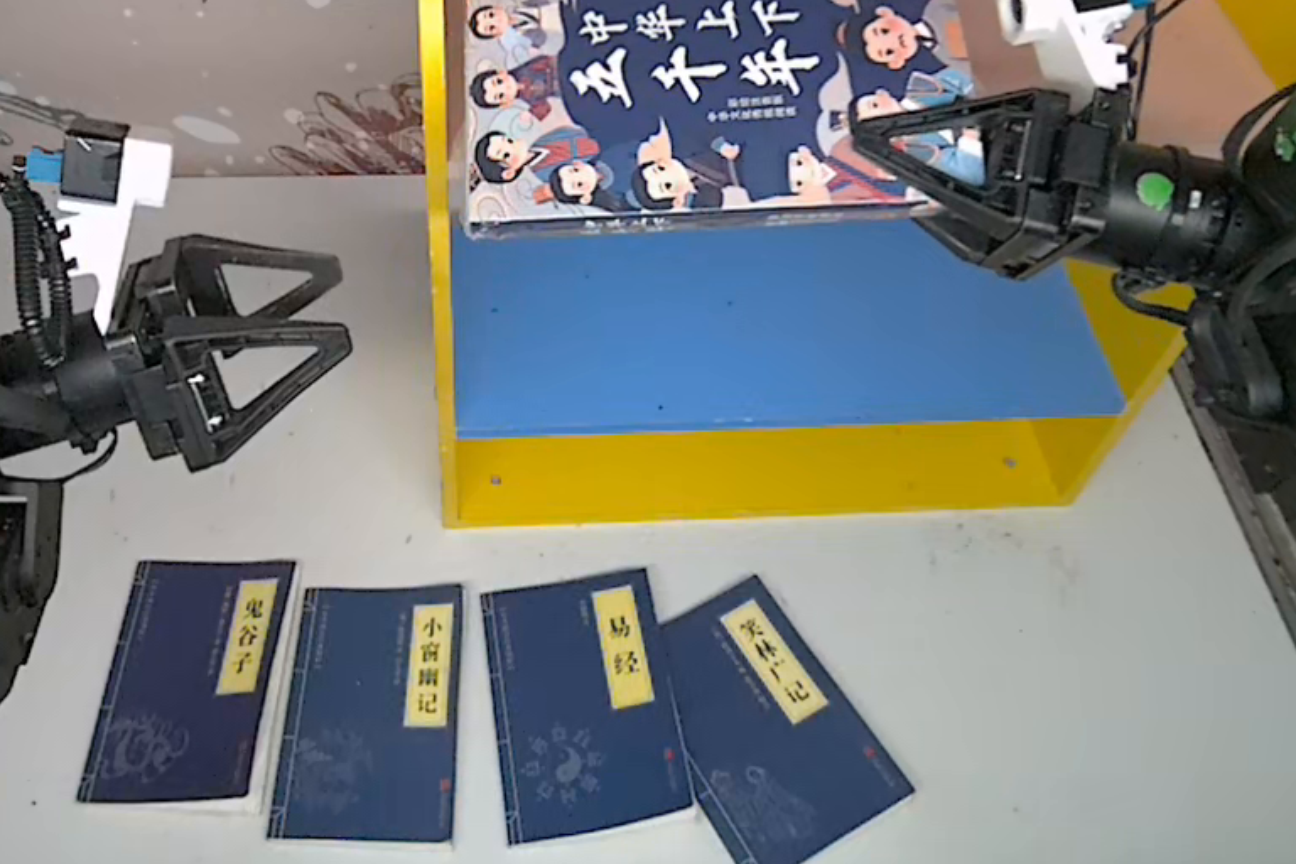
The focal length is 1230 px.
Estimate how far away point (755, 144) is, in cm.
56.6
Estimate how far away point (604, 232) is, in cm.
57.3
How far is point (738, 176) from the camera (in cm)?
56.2
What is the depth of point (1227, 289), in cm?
54.1
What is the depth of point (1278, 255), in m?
0.49
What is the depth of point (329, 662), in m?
0.90
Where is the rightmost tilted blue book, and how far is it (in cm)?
(772, 745), 85.8 cm
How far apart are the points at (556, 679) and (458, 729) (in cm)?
8.0
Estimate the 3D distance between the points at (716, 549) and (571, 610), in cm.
13.3
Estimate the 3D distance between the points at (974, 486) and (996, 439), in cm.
5.7
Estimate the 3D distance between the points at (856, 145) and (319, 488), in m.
0.59
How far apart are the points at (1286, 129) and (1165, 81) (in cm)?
11.4
